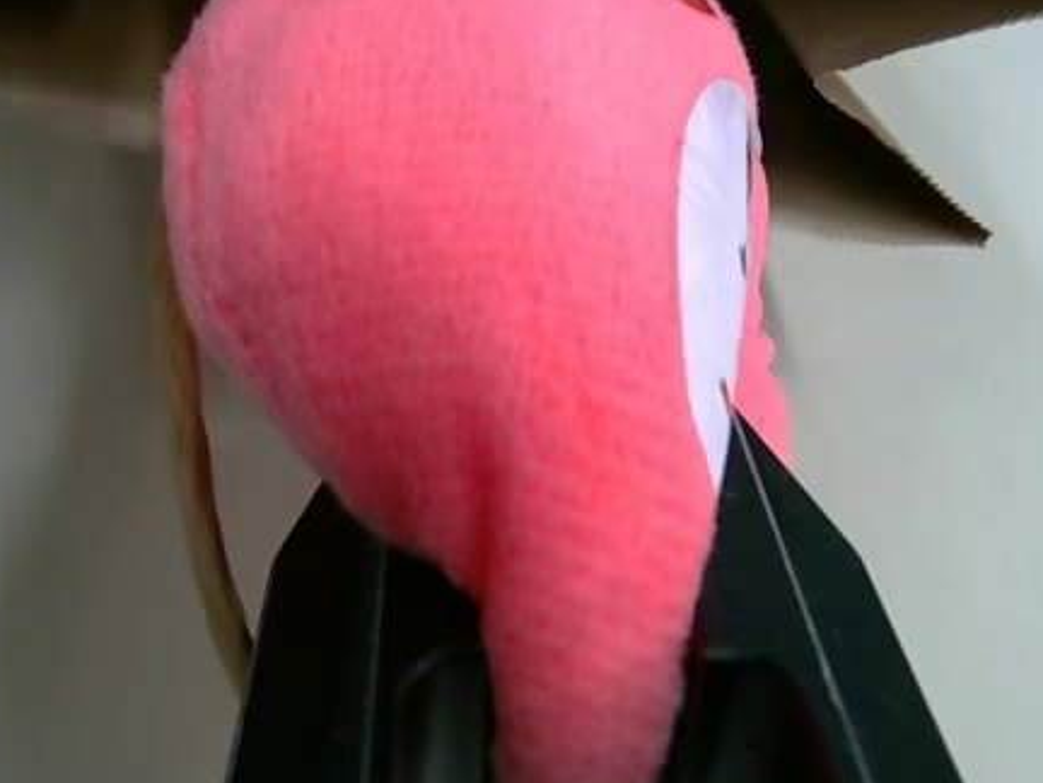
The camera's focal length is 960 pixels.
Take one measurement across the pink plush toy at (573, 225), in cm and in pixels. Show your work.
Real size ≈ 4.0 cm
Endpoints: (274, 407), (751, 118)
Size in pixels = sqrt((751 - 274)^2 + (407 - 118)^2) = 558 px
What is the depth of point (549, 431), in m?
0.05
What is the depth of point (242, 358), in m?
0.06
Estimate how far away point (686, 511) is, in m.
0.06
